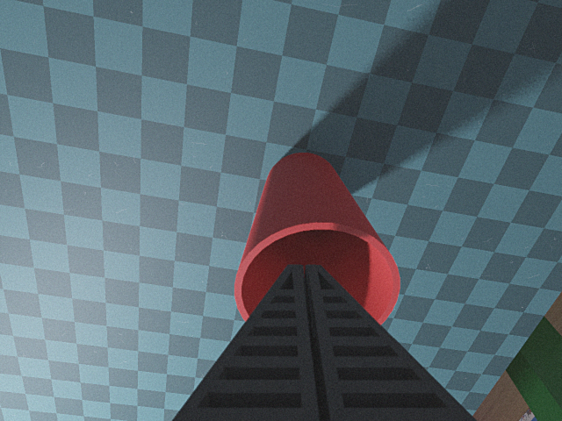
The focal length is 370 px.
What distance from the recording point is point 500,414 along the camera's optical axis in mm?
1822

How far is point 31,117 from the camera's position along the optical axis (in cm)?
23.0

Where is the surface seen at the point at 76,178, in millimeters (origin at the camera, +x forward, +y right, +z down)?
(250, -138, -22)

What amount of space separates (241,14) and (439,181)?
0.17 metres

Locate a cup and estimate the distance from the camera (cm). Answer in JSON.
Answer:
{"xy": [313, 206], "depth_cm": 15.7}

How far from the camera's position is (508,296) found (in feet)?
0.99

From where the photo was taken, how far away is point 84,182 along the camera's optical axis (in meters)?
0.25

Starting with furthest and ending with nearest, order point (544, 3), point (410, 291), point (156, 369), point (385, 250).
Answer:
point (156, 369) > point (410, 291) > point (544, 3) > point (385, 250)

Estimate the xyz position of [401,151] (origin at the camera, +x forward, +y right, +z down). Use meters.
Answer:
(0.243, 0.079, -0.039)

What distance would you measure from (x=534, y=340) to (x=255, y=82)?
154.4 centimetres

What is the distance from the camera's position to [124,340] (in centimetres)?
32.4

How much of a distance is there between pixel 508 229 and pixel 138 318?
30.0 cm

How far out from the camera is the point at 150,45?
211 millimetres

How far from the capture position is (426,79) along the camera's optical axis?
0.22 meters

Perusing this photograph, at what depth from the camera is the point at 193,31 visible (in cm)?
20.8

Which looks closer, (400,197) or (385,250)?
(385,250)

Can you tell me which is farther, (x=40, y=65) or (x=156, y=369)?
(x=156, y=369)

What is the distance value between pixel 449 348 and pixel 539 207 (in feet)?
0.48
